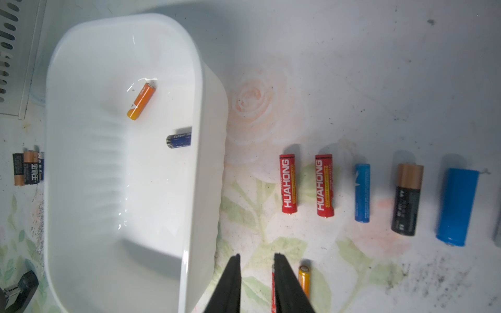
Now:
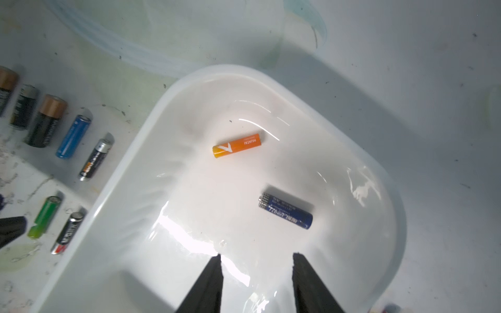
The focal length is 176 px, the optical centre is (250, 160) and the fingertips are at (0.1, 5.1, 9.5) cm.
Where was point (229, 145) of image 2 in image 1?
[135, 103]
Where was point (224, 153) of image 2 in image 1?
[135, 111]
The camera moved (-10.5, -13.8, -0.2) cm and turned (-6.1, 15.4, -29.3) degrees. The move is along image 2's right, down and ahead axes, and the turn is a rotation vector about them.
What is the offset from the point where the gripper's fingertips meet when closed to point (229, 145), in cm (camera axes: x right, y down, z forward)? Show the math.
In image 1: (135, 103)
Lens distortion: small
Without the rotation = (135, 103) rotated by (6.1, -15.4, 29.3) degrees = (109, -13)
Shift in y = -13 - 145 = -158 px
Pixels from centre = -13 - 160 = -173 px
Depth = (focal length · move down - pixels from centre · move ahead) / shift = (176 · (-13.8) - (-173) · (-0.2)) / (-158) = (-2428.8 - 34.6) / (-158) = -2463.4 / (-158) = 15.6 cm
Right of the camera = (x - centre x) · depth / focal length = (229 - 250) · 15.6 / 176 = -1.9 cm
Down from the camera = (y - centre y) · depth / focal length = (145 - 160) · 15.6 / 176 = -1.3 cm
Offset = (right, down, depth) - fingertips = (-1.9, -1.3, 15.6) - (0.1, 5.1, 9.5) = (-2.0, -6.4, 6.1) cm
Would the fingertips close on that exact spot? no
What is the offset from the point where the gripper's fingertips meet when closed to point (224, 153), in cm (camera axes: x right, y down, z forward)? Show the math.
In image 1: (135, 111)
Lens distortion: small
Without the rotation = (135, 111) rotated by (6.1, -15.4, 29.3) degrees = (104, -4)
Shift in y = -4 - 153 = -157 px
Pixels from centre = -4 - 160 = -164 px
Depth = (focal length · move down - pixels from centre · move ahead) / shift = (176 · (-13.8) - (-164) · (-0.2)) / (-157) = (-2428.8 - 32.8) / (-157) = -2461.6 / (-157) = 15.7 cm
Right of the camera = (x - centre x) · depth / focal length = (224 - 250) · 15.7 / 176 = -2.3 cm
Down from the camera = (y - centre y) · depth / focal length = (153 - 160) · 15.7 / 176 = -0.6 cm
Offset = (right, down, depth) - fingertips = (-2.3, -0.6, 15.7) - (0.1, 5.1, 9.5) = (-2.4, -5.7, 6.2) cm
Would the fingertips close on that exact spot? no
